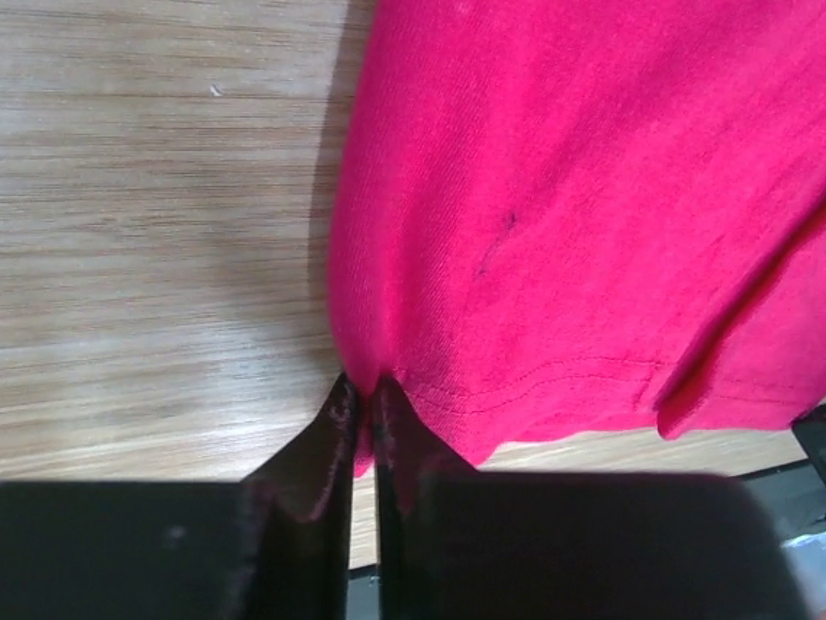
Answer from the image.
Only counting the approach direction, the red cloth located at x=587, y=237 is forward of the fingertip plane by 2.1 centimeters.
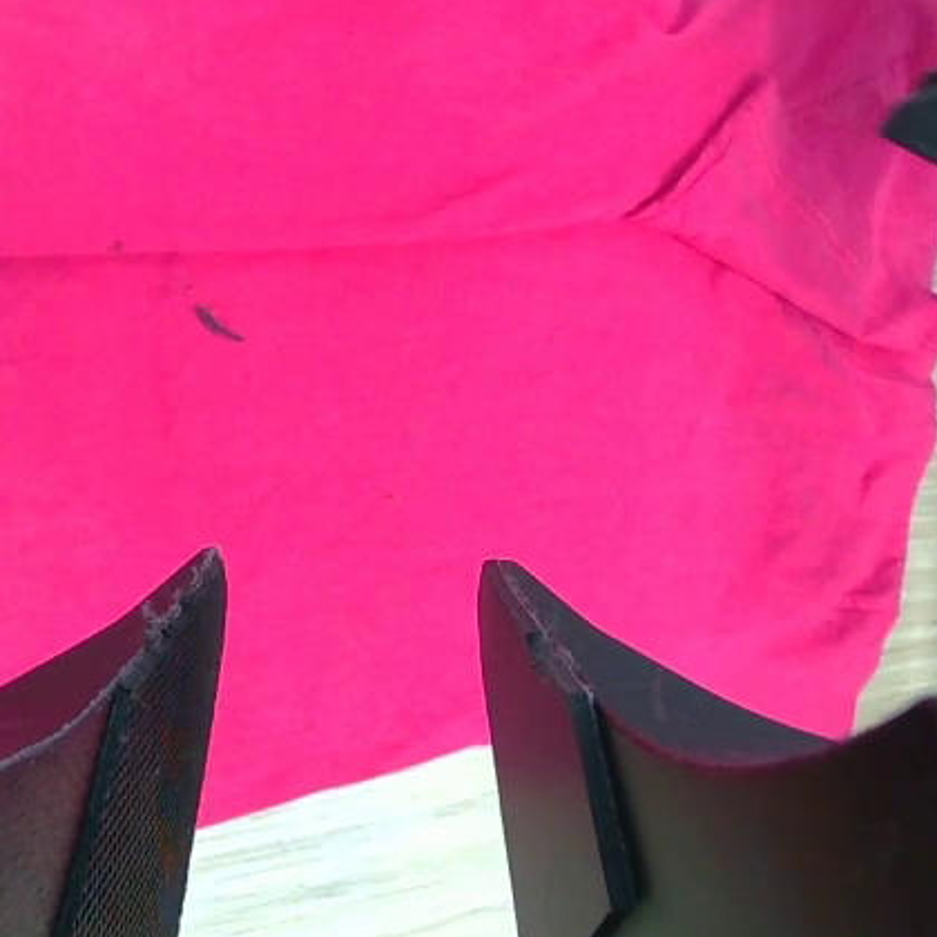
Only counting the approach direction, the red cloth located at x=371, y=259 is forward of the fingertip plane by 17.0 centimeters.
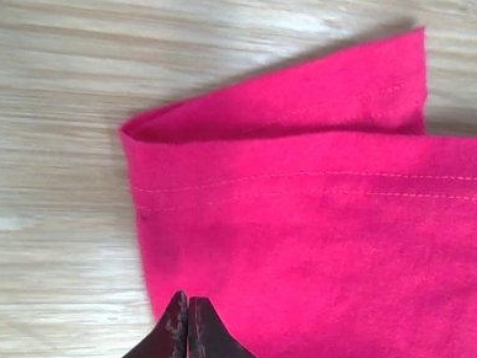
Only counting the approach direction, the red cloth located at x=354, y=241 is forward of the fingertip plane by 2.6 centimeters.
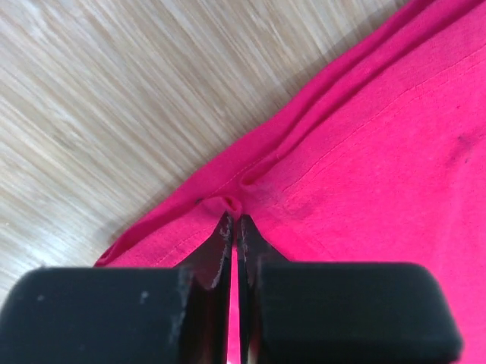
Only counting the approach direction, the red cloth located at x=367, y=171 is forward of the fingertip plane by 1.7 centimeters.
